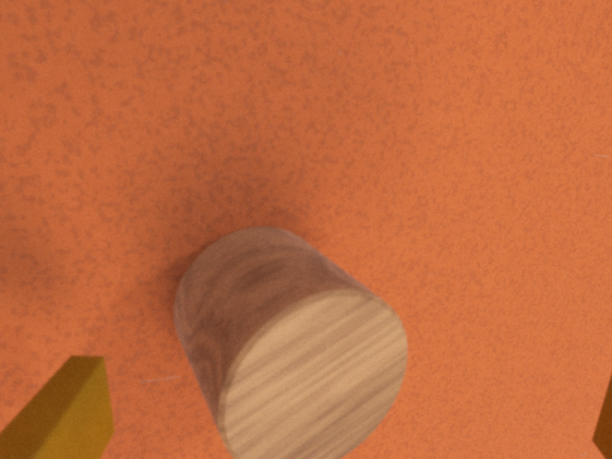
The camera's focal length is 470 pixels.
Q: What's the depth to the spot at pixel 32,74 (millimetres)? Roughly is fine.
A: 96 millimetres.
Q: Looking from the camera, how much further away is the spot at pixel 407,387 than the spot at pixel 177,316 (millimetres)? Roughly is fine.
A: 59 millimetres.
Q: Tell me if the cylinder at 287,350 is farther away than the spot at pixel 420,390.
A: No.
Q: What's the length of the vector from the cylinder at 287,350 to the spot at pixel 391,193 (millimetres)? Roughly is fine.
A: 72 millimetres.
